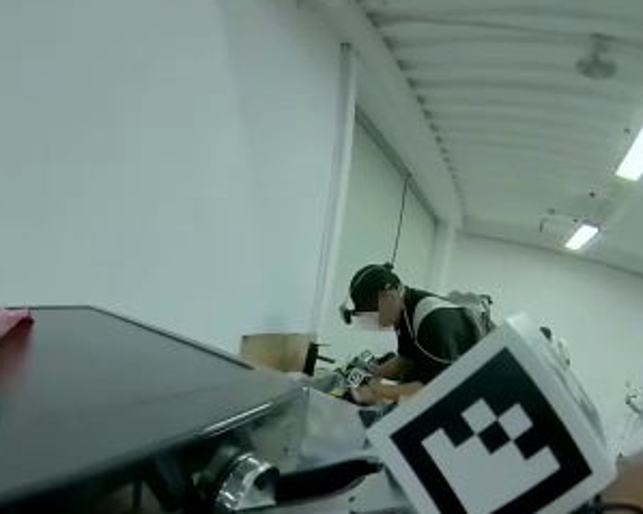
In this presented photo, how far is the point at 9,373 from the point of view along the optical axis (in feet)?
0.48

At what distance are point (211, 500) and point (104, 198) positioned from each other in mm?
896

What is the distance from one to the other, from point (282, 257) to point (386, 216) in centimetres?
181.5

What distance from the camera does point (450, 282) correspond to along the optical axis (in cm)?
490.3

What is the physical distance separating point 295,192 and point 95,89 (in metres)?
1.00

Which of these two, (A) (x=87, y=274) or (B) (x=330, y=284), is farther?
(B) (x=330, y=284)

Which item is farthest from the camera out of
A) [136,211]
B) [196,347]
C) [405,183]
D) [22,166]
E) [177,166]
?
[405,183]

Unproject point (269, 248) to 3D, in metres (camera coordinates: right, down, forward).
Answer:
(-0.222, -0.042, 1.482)

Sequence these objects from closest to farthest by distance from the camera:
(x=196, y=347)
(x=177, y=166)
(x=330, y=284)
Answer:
1. (x=196, y=347)
2. (x=177, y=166)
3. (x=330, y=284)

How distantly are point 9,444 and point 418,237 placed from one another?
4.30 metres

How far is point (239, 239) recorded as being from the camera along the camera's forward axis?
4.273ft

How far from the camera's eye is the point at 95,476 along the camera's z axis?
8.6 cm

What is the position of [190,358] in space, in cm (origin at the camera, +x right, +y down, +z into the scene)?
(-12.2, 9.3, 28.2)

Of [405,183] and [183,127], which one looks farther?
[405,183]

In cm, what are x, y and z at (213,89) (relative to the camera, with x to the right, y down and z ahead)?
(-33.5, -62.1, 115.2)

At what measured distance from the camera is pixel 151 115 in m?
0.93

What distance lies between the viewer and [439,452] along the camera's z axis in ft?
0.33

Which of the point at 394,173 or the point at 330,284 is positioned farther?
the point at 394,173

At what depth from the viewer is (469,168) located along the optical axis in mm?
3892

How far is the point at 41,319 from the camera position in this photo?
0.34 meters

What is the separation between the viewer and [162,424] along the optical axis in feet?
0.46

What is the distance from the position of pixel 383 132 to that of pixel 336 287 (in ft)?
4.71
